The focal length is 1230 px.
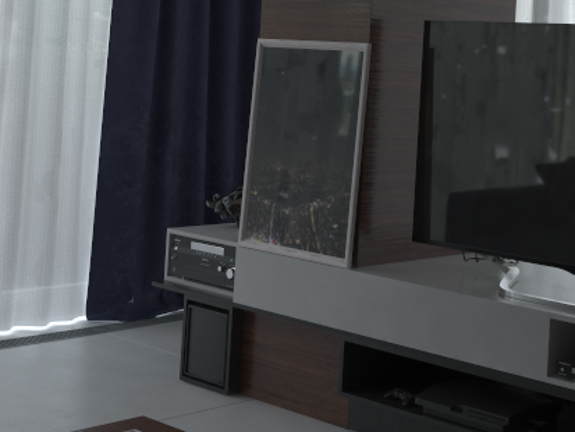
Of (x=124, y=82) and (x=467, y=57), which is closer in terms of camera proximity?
(x=467, y=57)

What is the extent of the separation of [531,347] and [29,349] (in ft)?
7.05

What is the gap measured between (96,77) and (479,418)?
7.89ft

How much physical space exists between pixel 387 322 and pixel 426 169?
49 cm

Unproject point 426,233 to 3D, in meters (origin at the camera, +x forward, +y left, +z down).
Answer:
(3.89, -0.44, 0.05)

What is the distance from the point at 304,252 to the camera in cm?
400

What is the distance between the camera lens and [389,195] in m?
3.97

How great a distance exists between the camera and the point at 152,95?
5.42 meters

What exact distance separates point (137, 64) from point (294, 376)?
176 cm

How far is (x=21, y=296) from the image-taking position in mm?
5096

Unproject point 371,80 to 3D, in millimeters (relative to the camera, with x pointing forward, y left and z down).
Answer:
(3841, -262, -424)

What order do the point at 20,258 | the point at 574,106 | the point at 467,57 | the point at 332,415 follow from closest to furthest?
the point at 574,106, the point at 467,57, the point at 332,415, the point at 20,258

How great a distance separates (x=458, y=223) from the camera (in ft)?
12.5

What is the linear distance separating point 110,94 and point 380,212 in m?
1.70

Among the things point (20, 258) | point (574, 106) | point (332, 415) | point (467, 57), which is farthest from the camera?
point (20, 258)

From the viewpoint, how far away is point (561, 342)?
340 cm

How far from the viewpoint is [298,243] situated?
402 cm

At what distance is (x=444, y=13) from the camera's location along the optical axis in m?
4.06

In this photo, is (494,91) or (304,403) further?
(304,403)

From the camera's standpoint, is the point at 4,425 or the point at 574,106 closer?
the point at 574,106

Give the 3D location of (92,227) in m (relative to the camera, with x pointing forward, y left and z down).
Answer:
(5.28, 0.82, 0.04)

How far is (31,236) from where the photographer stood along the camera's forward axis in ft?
16.6

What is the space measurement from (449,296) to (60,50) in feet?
7.05
